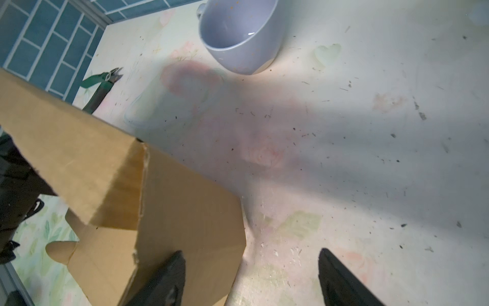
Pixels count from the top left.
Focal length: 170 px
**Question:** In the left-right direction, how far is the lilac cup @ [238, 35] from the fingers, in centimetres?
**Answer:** Left by 1.7 cm.

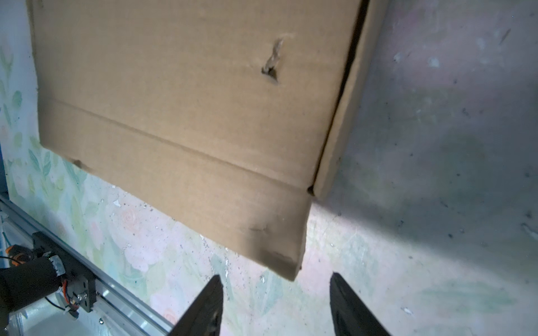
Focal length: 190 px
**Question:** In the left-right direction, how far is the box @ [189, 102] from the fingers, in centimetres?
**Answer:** Left by 4.5 cm.

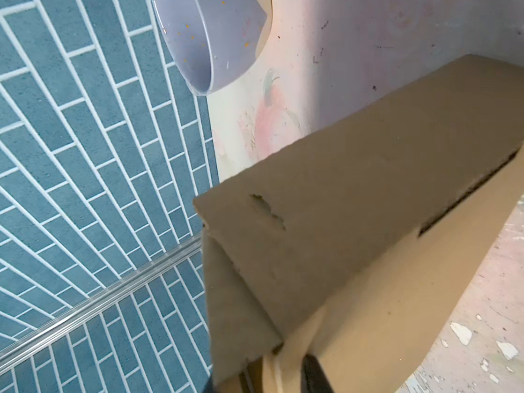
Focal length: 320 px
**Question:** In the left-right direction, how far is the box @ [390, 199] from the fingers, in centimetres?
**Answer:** Right by 3.9 cm.

